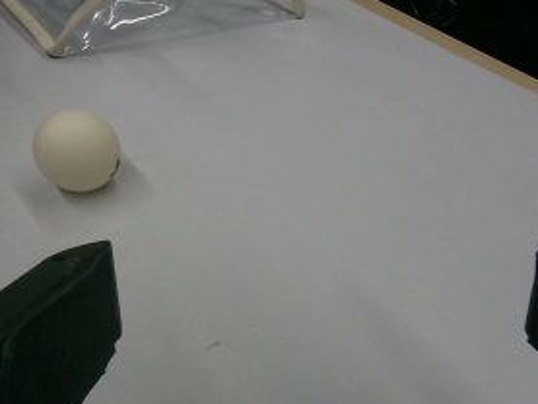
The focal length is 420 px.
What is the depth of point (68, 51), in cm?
31.1
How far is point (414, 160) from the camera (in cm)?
28.1
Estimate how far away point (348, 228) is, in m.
0.228
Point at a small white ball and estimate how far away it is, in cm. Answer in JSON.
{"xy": [76, 148], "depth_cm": 19.7}
